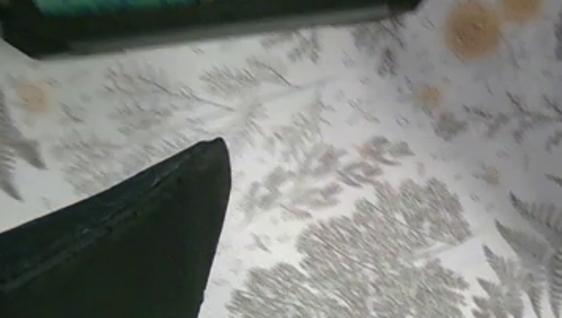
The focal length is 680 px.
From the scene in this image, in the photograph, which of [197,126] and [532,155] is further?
[532,155]

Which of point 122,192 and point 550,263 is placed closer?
point 122,192

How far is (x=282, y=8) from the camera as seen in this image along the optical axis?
1.120ft

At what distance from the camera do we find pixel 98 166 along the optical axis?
15.35 inches

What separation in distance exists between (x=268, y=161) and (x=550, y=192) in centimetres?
18.6

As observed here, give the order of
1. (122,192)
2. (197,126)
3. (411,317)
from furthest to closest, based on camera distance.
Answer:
(411,317) → (197,126) → (122,192)

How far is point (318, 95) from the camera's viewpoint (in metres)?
0.40

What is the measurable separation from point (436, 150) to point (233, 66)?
0.436 feet

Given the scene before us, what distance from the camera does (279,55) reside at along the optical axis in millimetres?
398

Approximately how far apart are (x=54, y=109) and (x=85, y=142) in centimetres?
2.3

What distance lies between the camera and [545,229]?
430 mm

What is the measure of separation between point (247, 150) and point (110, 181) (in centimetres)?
7.3

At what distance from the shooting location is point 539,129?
0.42 m

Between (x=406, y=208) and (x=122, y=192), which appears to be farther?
(x=406, y=208)

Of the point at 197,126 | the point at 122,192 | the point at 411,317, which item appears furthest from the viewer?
the point at 411,317

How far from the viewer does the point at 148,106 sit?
15.37 inches

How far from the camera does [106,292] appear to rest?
0.338 ft

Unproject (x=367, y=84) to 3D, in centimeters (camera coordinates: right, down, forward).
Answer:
(5.3, -4.5, 40.5)

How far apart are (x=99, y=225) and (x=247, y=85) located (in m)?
0.30

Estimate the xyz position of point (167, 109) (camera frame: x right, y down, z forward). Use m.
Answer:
(-0.060, -0.028, 0.392)

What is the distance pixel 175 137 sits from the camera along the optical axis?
39.4 centimetres

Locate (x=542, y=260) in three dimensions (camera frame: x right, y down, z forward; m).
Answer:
(0.172, 0.068, 0.431)

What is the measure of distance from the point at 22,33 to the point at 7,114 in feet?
0.23
